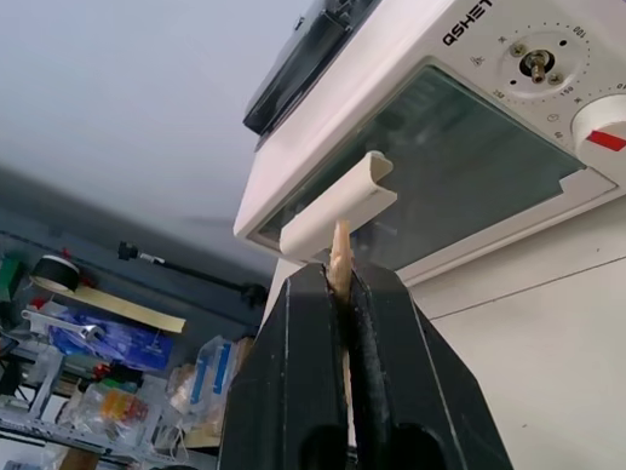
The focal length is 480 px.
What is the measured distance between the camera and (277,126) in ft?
1.506

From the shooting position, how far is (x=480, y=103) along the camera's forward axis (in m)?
0.256

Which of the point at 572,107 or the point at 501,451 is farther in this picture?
the point at 572,107

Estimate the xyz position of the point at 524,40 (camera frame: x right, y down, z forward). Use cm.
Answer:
(9.7, -8.9, 22.0)

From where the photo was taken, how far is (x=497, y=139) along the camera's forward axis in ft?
0.911

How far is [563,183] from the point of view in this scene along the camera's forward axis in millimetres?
295

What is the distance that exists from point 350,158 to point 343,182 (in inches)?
1.08

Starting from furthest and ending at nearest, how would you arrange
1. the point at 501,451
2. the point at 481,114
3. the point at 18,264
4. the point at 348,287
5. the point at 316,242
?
the point at 18,264, the point at 316,242, the point at 481,114, the point at 348,287, the point at 501,451

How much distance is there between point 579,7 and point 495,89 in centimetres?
5.0

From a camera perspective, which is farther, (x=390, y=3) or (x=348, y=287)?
(x=390, y=3)

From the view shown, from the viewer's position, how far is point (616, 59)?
0.711 ft

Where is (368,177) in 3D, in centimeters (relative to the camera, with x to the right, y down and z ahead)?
(3.2, -3.3, 27.8)

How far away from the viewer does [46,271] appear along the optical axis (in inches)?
48.87

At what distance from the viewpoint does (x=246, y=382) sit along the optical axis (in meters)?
0.065

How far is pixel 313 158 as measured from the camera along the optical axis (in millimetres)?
329

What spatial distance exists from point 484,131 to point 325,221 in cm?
11.3

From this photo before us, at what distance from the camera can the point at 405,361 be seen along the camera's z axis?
65mm

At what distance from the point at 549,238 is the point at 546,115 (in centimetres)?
14.6

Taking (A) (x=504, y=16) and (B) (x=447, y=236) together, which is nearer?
(A) (x=504, y=16)

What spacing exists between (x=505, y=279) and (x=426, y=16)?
240mm

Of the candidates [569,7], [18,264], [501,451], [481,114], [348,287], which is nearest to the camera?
[501,451]

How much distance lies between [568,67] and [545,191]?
0.102m

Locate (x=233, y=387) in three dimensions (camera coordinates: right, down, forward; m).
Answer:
(-0.011, 0.021, 0.065)
